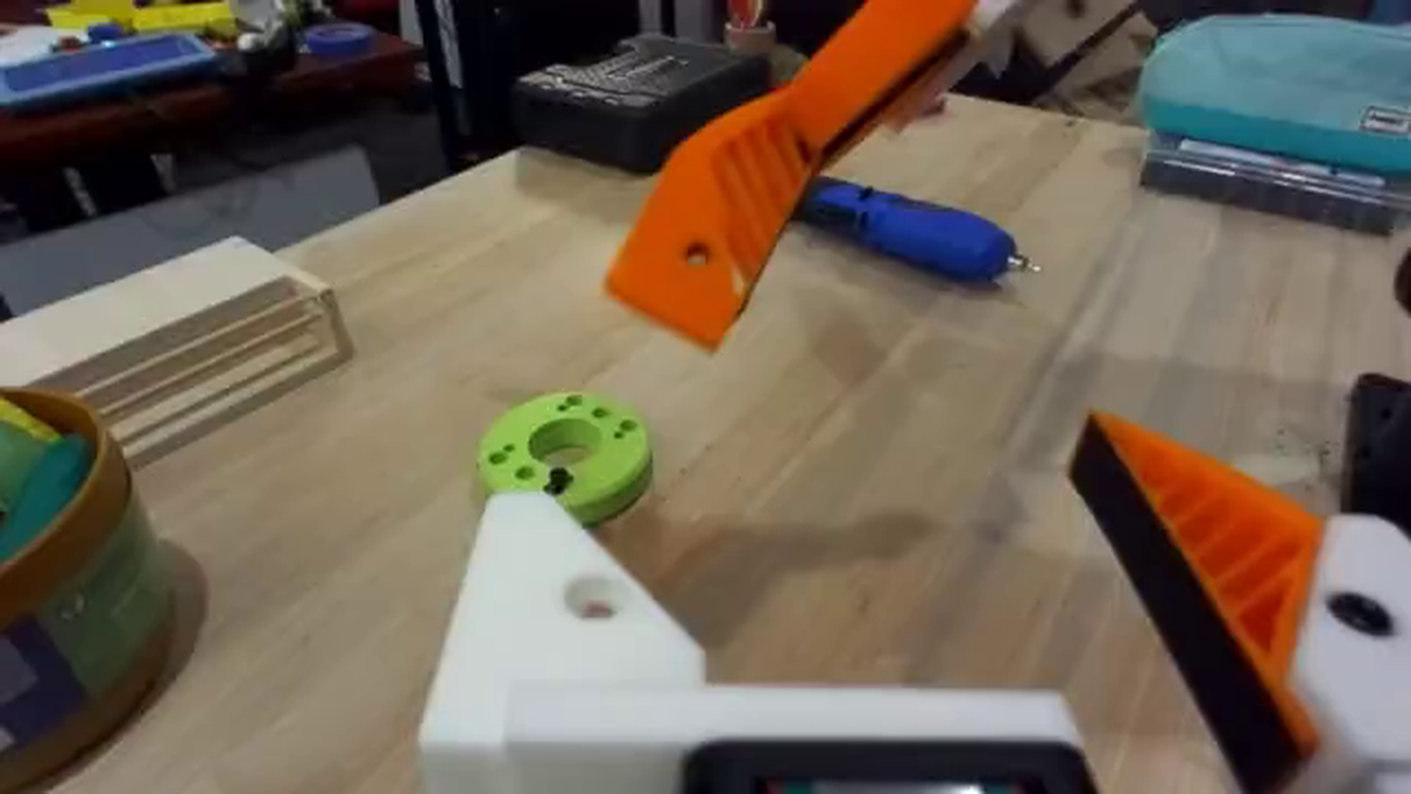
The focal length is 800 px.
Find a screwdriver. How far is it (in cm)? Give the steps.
Position in the image: (933, 234)
Edges: (908, 260), (927, 204)
Size in pixels = sqrt((927 - 908)^2 + (260 - 204)^2) = 59 px
Physical size ≈ 4.2 cm
Depth = focal length * physical size / size in pixels = 800 * 4.2 / 59 = 56.9 cm
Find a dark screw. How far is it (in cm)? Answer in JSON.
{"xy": [1354, 607], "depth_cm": 11.4}
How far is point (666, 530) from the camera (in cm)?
39.3
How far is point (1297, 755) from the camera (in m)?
0.107
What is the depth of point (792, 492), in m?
0.413
